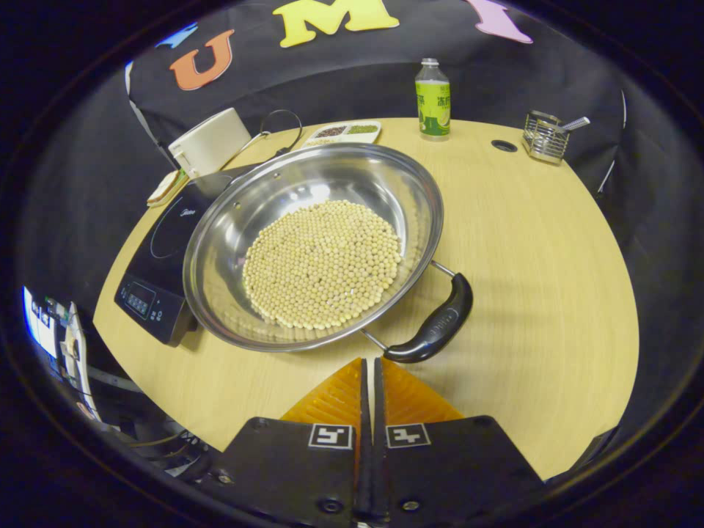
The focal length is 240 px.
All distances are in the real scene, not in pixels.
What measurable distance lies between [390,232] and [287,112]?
71.1cm

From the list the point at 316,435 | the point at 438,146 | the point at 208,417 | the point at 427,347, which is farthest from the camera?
the point at 438,146

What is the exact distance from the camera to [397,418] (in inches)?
3.00

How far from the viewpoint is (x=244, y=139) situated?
60.0 centimetres

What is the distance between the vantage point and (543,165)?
296 millimetres

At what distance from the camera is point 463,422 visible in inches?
2.39

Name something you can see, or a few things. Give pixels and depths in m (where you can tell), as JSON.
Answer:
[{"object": "cooktop", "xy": [164, 256], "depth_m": 0.302}, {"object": "handle", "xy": [435, 323]}]

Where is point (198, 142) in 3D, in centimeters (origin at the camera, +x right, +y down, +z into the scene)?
(-40.4, -35.7, 43.6)

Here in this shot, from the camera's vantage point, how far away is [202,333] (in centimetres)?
25.4

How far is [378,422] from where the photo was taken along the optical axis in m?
0.07

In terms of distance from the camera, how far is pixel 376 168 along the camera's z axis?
0.814ft

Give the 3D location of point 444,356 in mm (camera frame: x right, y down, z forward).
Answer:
(80, 92, 182)

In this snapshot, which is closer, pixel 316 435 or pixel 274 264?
pixel 316 435

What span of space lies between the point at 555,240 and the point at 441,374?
231mm

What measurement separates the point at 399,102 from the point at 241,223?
618mm

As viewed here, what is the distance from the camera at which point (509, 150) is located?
0.34 meters

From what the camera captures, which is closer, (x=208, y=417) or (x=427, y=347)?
(x=427, y=347)

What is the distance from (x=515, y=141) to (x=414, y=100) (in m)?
0.34
